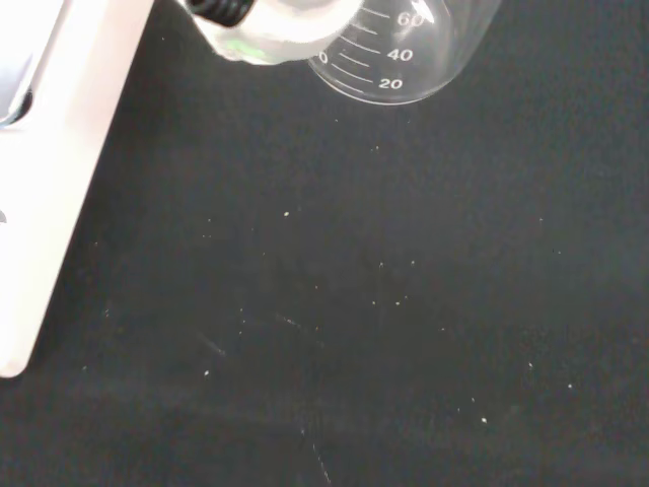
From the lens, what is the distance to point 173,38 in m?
0.352

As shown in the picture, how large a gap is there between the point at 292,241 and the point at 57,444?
0.454 feet

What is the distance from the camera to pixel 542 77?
36.1 centimetres

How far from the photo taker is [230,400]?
0.919 ft

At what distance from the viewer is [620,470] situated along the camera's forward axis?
0.923 feet

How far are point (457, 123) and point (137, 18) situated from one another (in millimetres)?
182

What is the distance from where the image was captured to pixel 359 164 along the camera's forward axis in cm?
33.1

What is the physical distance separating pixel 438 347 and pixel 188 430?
0.397ft

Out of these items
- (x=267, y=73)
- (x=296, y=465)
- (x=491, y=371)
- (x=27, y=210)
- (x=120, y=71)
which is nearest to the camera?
(x=27, y=210)

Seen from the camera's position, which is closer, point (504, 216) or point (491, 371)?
point (491, 371)

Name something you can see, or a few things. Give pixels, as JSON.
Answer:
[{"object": "beaker", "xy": [407, 50]}]

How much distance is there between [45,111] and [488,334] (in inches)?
8.79

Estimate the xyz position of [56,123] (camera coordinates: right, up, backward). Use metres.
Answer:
(-0.115, 0.051, -0.265)

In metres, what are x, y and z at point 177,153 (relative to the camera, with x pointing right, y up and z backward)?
(-0.078, 0.048, -0.325)

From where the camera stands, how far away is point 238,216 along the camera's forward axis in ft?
1.033

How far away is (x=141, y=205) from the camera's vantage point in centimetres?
31.3

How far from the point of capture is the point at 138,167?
0.321 m

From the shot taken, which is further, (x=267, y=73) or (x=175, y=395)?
(x=267, y=73)
